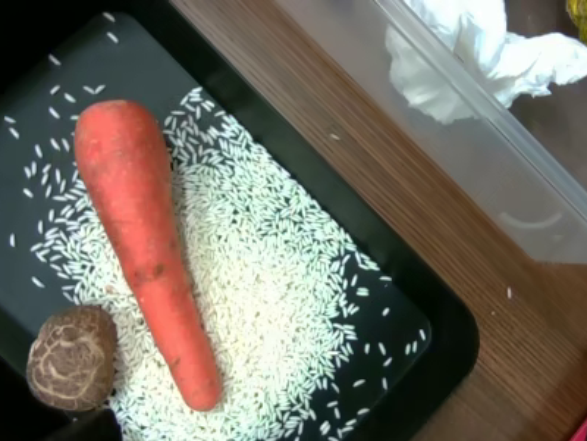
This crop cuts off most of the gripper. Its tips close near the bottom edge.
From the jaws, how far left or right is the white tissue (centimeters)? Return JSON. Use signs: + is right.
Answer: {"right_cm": 7.9}
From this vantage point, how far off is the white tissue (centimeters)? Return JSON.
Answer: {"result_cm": 23.8}
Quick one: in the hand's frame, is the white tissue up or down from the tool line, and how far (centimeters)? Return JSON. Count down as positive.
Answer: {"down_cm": -5.9}
